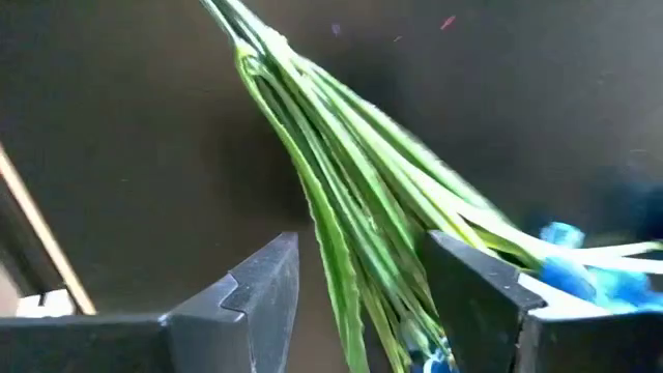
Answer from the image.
<question>What's the camera's distance to the spot at pixel (313, 40)? Reply in plain English.</question>
<answer>The photo places the spot at pixel (313, 40) at a depth of 103 millimeters.</answer>
<question>What's the camera's distance to the spot at pixel (517, 222)? Reply in plain English.</question>
<answer>The photo places the spot at pixel (517, 222) at a depth of 119 millimeters.</answer>
<question>What's the camera's distance to the spot at pixel (255, 258)? Reply in plain English.</question>
<answer>The photo places the spot at pixel (255, 258) at a depth of 81 millimeters.</answer>
<question>What's the camera's distance to the spot at pixel (26, 286)? Reply in plain English.</question>
<answer>The photo places the spot at pixel (26, 286) at a depth of 135 millimeters.</answer>
<question>What's the camera's distance to the spot at pixel (436, 41)? Reply in plain English.</question>
<answer>The photo places the spot at pixel (436, 41) at a depth of 102 millimeters.</answer>
